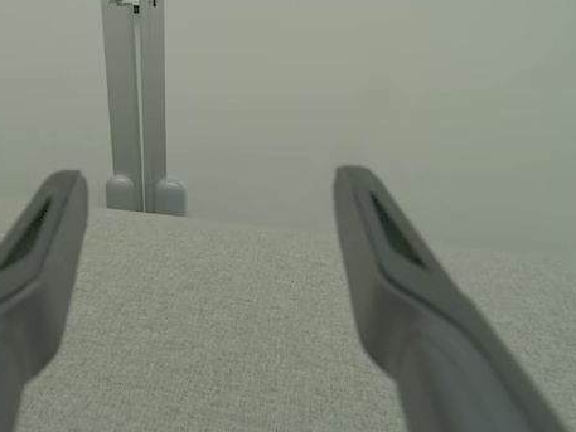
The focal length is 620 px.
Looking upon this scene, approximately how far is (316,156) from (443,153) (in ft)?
0.475

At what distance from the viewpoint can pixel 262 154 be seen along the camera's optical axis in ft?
2.550

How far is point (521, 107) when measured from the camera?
0.729 m

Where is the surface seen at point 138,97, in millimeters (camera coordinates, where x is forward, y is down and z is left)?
(753, -147, 187)

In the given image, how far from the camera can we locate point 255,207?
81.3 centimetres

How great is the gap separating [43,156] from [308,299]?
0.544m

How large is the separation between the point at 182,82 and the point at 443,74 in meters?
0.300

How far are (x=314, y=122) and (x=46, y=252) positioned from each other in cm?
68.0

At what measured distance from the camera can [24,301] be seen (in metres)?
0.079

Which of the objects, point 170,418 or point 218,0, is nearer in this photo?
point 170,418

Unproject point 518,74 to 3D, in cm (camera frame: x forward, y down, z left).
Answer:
(71.2, -15.6, -25.0)

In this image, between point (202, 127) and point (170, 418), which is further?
point (202, 127)

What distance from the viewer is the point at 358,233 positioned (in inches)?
4.01

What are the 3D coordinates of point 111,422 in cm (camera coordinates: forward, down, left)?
(28.8, 9.4, 8.1)

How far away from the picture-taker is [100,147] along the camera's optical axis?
0.788 metres

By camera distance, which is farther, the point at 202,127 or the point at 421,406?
the point at 202,127

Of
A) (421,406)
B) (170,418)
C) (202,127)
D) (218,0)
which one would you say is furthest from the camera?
(202,127)

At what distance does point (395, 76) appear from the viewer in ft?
2.359

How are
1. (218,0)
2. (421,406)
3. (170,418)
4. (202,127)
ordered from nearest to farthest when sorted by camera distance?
(421,406), (170,418), (218,0), (202,127)

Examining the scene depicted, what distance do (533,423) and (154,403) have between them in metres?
0.251

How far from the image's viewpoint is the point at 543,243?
0.805 meters

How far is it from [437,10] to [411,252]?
25.30 inches

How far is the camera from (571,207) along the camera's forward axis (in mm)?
784
